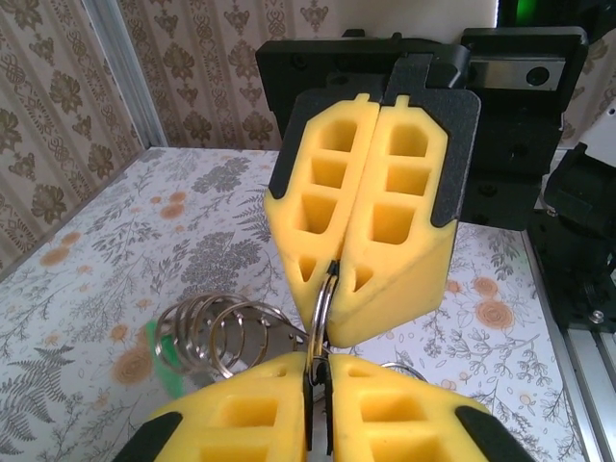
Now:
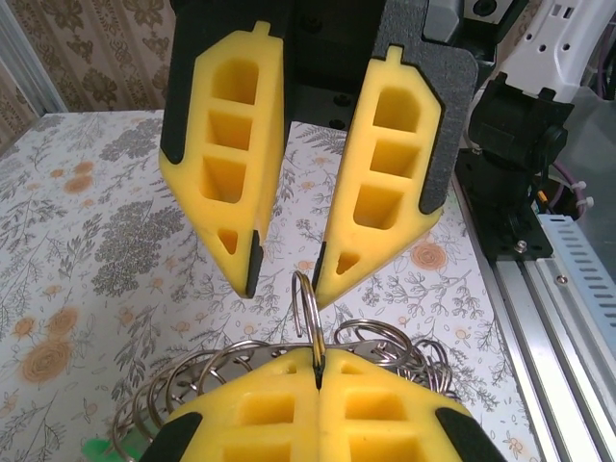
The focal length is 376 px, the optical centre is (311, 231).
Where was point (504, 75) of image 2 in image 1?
[584, 146]
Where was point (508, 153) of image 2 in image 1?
[586, 221]
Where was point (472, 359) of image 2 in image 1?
[536, 428]
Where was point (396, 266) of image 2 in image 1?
[460, 320]
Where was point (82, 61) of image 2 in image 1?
[186, 104]
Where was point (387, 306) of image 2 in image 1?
[448, 360]
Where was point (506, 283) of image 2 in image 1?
[578, 353]
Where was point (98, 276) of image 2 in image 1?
[182, 296]
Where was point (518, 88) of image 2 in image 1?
[597, 158]
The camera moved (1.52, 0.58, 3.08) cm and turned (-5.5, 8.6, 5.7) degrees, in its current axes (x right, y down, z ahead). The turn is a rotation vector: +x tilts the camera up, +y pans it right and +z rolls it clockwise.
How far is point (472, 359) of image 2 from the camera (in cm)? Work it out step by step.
In image 1: (536, 428)
Lens distortion: small
Without the rotation = (536, 428) rotated by (5.5, -8.6, -5.7) degrees = (472, 354)
Parallax in y = 354 - 359 = -5 px, too small to triangulate
Depth by eye ≈ 33.4 cm
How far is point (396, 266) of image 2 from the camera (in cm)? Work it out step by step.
In image 1: (460, 320)
Lens distortion: small
Without the rotation = (460, 320) rotated by (5.5, -8.6, -5.7) degrees = (402, 268)
Parallax in x = 402 - 396 = 6 px, too small to triangulate
Depth by eye ≈ 41.0 cm
